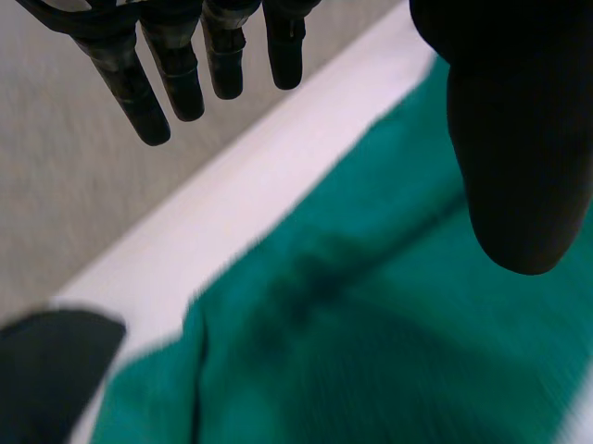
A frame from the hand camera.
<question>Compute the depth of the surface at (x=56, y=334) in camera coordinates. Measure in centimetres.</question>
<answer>Maybe 31.6 centimetres.</answer>
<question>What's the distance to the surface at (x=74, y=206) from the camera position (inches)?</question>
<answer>Estimated at 23.8 inches.</answer>
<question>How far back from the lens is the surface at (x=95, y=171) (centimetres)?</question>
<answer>I'd say 59.9 centimetres.</answer>
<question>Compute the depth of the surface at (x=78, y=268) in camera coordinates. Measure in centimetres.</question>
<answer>It's about 63.6 centimetres away.</answer>
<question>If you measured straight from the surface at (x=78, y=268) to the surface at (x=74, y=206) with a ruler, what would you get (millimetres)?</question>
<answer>It's about 113 millimetres.</answer>
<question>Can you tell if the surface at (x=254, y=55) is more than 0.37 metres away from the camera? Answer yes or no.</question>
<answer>Yes</answer>
